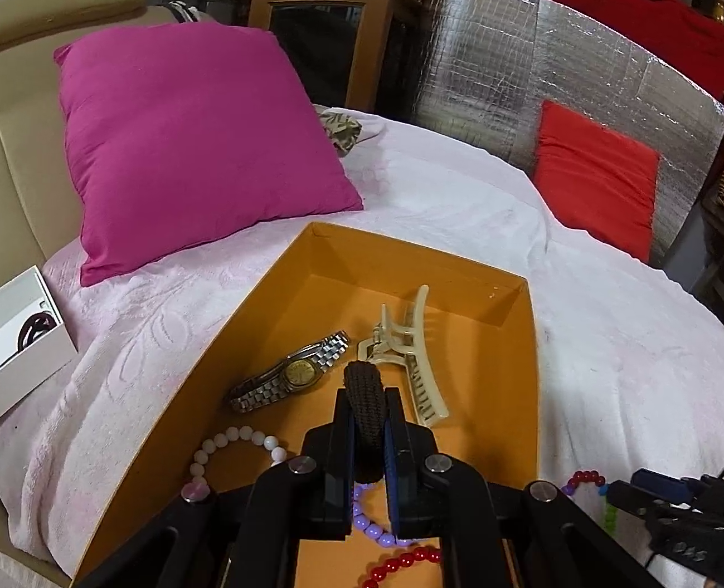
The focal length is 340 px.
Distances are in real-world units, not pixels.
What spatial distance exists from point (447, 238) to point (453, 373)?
240mm

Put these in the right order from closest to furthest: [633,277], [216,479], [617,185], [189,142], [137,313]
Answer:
[216,479] < [137,313] < [189,142] < [633,277] < [617,185]

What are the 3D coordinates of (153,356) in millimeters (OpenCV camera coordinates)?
(-171, 49, 240)

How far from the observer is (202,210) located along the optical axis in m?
0.340

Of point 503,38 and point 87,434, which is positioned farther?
point 503,38

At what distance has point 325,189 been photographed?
453 millimetres

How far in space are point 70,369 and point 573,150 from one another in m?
1.086

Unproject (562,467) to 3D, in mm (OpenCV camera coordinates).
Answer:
(156, 133, 207)

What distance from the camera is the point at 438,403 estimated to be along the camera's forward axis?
20.7cm

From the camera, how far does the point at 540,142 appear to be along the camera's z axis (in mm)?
799

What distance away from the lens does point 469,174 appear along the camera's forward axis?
0.574 meters

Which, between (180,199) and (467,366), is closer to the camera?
(467,366)

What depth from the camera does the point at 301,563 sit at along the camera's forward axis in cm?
14.5

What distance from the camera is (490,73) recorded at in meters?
0.806

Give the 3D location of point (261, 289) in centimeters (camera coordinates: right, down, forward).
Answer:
(-7.2, -0.3, 23.7)

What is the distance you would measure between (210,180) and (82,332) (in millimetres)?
207

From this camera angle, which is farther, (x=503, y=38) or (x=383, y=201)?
(x=503, y=38)

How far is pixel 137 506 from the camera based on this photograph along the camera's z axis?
127mm

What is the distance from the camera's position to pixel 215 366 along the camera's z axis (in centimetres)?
19.5

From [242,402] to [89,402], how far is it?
0.439ft

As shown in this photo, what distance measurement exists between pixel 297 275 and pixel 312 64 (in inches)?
31.15

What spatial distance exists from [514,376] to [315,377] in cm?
14.7

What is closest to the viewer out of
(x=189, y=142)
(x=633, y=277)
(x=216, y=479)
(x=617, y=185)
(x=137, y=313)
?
(x=216, y=479)
